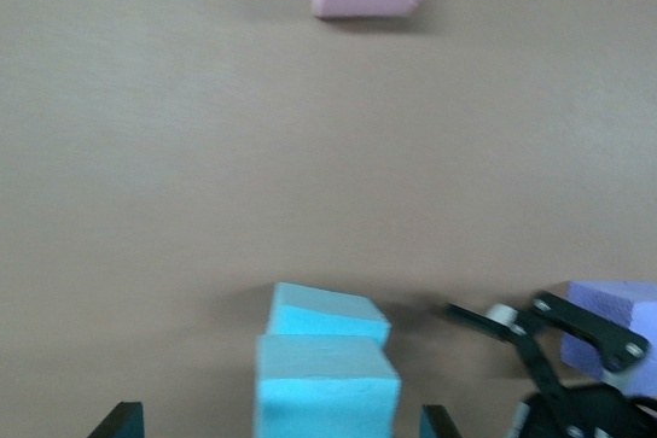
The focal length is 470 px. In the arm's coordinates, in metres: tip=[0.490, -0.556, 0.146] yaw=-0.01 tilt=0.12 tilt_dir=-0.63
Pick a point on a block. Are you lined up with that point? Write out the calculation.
Block: at (326, 390)
Going straight down, the gripper lands at: (281, 386)
Gap right in the image ≈ 0.018 m
Gap up in the image ≈ -0.003 m
Image right, in the arm's axes = (cos(yaw), sin(yaw)) = (cos(-0.01), sin(-0.01)) = (1.000, -0.010)
Image up, in the arm's axes = (-sin(yaw), cos(yaw)) = (0.010, 1.000)
Move = gap right × image right + gap up × image up = 0.018 × (1.000, -0.010) + (-0.003) × (0.010, 1.000) = (0.018, -0.003) m
Goal = tip + move = (0.490, -0.556) + (0.018, -0.003) = (0.508, -0.559) m
Length of the move = √(0.018² + (-0.003)²) = 0.018 m
Lined up (within 0.02 m)? 0.018 < 0.02, so yes
